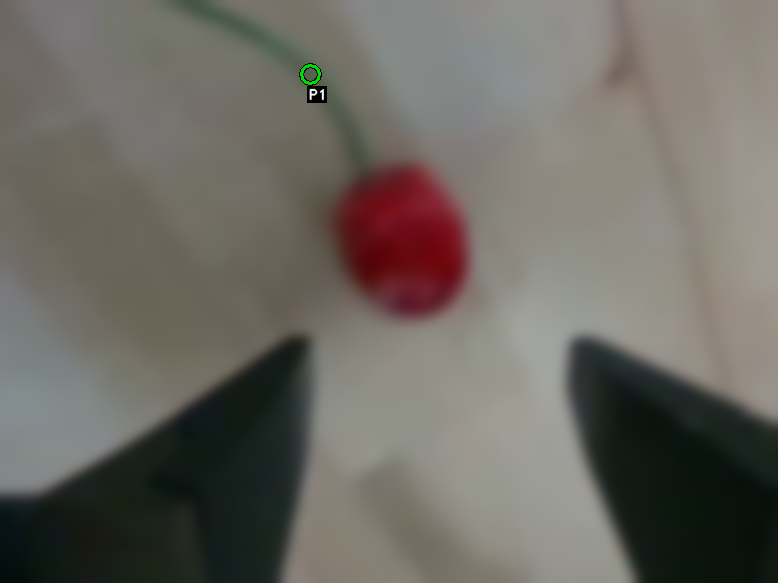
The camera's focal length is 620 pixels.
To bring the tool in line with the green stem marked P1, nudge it left.
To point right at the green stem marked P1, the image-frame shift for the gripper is up.
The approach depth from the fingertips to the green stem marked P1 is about 0.009m.
